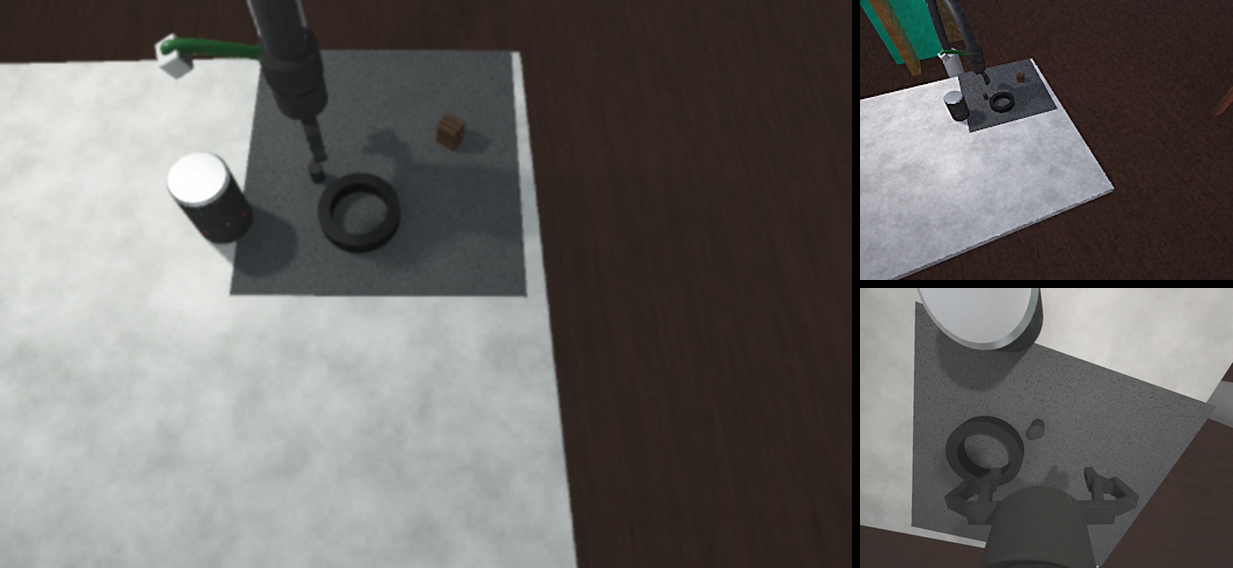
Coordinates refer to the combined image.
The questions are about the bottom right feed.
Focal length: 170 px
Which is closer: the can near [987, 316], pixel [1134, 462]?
The can near [987, 316]
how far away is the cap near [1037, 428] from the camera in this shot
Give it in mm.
About 226mm
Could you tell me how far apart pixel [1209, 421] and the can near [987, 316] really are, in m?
About 1.175m
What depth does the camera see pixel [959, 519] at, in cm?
About 32.8cm
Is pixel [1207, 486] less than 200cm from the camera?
Yes
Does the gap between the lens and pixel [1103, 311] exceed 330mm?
No
